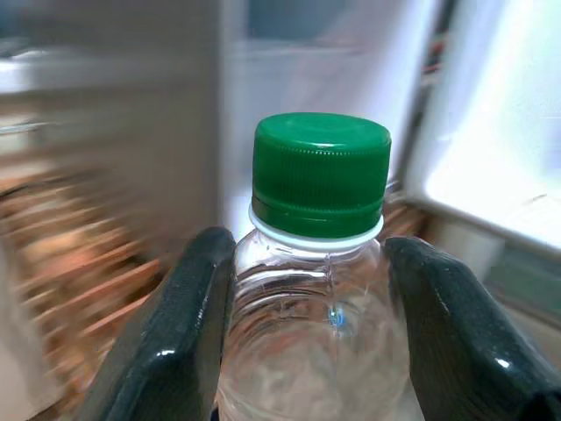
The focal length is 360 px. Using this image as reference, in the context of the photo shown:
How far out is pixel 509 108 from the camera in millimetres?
451

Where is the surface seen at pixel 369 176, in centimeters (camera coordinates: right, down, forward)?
(1.7, -0.7, 7.2)

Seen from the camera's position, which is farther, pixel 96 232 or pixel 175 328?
pixel 96 232

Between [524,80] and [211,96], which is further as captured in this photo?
[524,80]

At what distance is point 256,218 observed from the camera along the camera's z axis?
84mm

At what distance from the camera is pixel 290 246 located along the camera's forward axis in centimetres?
7.9

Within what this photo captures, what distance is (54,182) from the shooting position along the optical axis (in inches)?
20.35

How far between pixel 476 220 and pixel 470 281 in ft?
1.49

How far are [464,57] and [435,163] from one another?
0.14m

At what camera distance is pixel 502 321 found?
6.0 cm

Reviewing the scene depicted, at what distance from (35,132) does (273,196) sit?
57.1 cm

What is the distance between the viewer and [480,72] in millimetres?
451

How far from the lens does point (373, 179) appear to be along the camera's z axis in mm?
73

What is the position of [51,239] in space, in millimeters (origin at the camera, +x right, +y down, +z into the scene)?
(-279, 37, 428)

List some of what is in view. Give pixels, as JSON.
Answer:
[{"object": "clear plastic bottle", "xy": [317, 333]}]

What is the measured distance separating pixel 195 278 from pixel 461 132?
0.51 m

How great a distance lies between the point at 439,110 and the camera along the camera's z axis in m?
0.49
